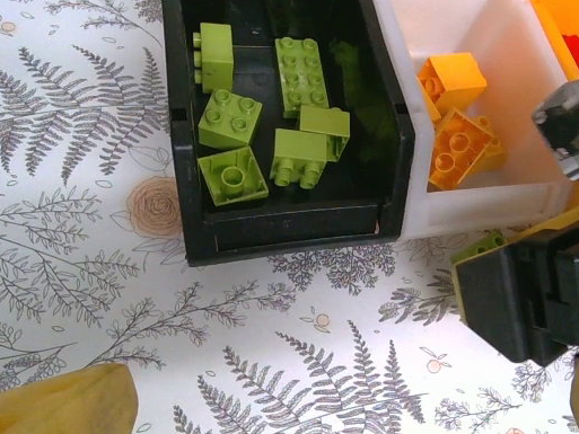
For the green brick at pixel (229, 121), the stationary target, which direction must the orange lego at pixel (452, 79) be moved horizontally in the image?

left

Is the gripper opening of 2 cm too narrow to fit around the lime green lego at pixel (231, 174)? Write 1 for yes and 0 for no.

1

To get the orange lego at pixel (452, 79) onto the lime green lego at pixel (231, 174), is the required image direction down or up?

down

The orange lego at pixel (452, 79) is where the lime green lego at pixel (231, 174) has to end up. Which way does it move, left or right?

right

